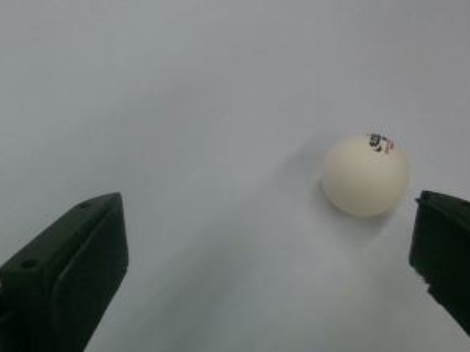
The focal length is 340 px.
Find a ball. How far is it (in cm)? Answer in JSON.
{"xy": [364, 174], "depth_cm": 14.6}
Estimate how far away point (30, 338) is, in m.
0.062
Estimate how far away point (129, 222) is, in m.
0.156
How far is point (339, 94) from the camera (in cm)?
21.7
